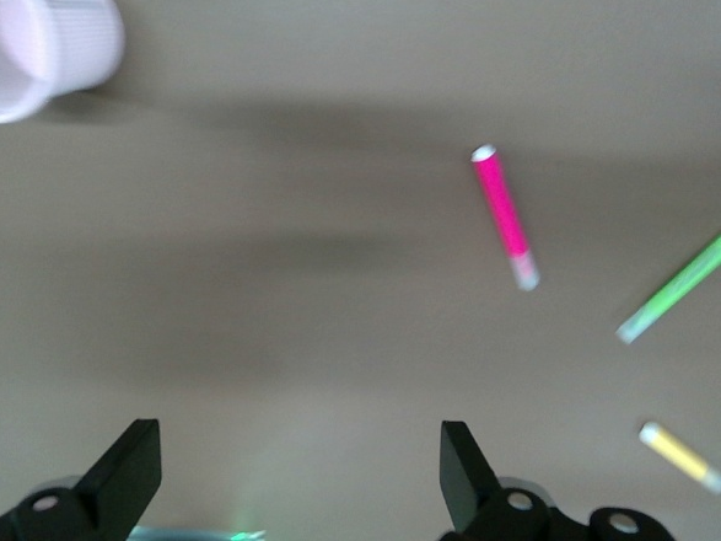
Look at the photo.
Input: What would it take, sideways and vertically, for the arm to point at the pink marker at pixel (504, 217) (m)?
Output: 0.146 m right / 0.070 m up
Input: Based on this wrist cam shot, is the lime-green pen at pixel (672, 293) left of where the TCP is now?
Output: no
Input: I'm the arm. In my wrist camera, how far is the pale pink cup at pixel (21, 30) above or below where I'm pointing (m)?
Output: 0.196 m up
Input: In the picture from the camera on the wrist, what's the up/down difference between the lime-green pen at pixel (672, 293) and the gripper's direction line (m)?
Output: 0.005 m up
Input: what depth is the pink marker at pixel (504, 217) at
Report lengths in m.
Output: 0.377 m
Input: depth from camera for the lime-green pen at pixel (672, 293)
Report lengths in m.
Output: 0.408 m
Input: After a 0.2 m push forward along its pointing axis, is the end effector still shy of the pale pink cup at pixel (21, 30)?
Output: no
